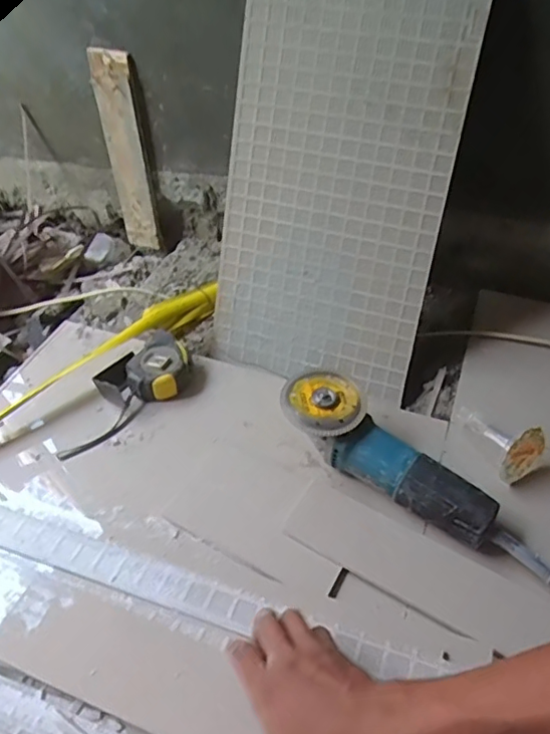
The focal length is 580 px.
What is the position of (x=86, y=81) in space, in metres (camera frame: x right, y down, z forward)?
(-0.301, -0.457, 0.932)

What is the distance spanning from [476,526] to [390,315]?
0.299 metres

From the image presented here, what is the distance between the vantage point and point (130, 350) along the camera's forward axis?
32.87 inches

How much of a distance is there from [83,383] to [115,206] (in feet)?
1.433

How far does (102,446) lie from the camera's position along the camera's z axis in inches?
29.53

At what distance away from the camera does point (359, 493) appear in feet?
2.195

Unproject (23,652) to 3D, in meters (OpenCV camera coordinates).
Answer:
(-0.216, 0.245, 0.526)

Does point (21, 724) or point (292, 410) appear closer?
point (21, 724)

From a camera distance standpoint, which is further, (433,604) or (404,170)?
(404,170)

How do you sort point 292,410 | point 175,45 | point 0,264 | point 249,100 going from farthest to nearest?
point 0,264
point 175,45
point 249,100
point 292,410

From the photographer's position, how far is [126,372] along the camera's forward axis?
30.95 inches

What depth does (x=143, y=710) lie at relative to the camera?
0.500 meters

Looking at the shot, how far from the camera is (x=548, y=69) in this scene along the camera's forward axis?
67.9cm

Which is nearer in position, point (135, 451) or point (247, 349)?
point (135, 451)

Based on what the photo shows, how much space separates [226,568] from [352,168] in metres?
0.504

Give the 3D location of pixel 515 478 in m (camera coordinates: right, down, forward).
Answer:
(0.282, 0.131, 0.679)

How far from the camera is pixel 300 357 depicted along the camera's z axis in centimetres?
84.8

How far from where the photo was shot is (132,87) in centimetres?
91.4

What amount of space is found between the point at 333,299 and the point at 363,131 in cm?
22.2

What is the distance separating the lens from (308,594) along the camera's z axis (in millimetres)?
591

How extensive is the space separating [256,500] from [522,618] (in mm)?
298

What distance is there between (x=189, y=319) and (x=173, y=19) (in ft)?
1.385

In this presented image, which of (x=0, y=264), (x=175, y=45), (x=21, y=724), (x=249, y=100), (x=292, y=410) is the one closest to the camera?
(x=21, y=724)
